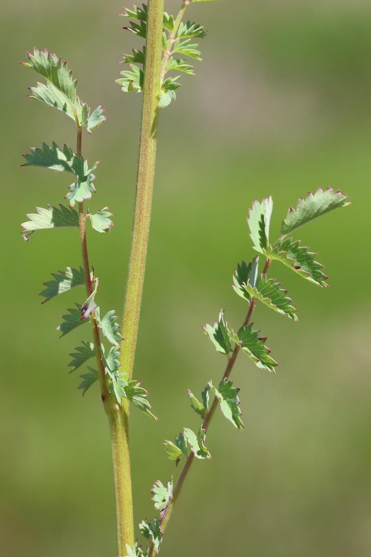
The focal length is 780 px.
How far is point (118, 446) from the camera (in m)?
0.15
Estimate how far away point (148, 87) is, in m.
0.14
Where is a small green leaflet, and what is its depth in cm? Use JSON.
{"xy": [312, 208], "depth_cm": 15.4}
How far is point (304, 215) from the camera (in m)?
0.15
